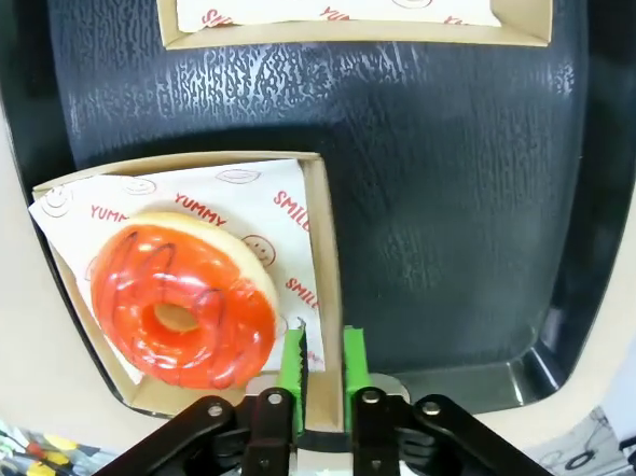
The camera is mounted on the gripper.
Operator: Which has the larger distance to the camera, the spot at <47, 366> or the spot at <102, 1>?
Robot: The spot at <47, 366>.
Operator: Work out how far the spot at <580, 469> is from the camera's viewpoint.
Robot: 195.5 centimetres.
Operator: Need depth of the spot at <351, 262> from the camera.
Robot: 18.7 centimetres.
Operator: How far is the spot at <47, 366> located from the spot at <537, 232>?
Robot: 34.6 centimetres.
